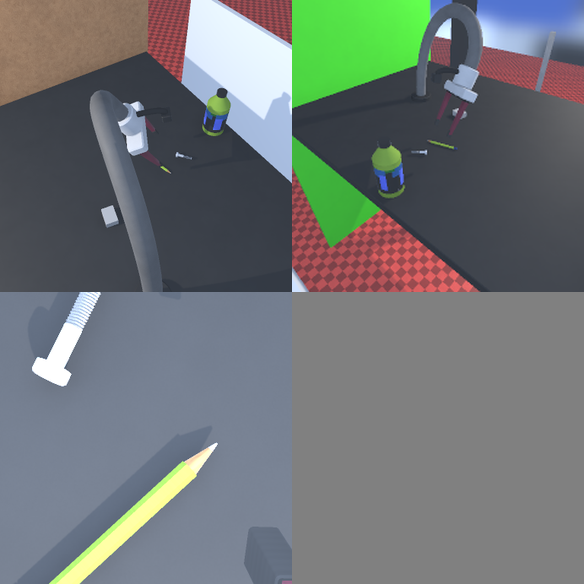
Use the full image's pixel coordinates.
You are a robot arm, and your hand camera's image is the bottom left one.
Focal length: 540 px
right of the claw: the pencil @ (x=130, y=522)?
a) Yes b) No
a)

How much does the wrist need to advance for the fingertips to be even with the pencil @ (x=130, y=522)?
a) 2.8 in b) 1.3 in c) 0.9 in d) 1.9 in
d)

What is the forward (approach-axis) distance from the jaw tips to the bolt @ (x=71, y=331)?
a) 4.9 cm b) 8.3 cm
b)

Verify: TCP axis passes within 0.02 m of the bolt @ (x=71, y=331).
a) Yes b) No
b)

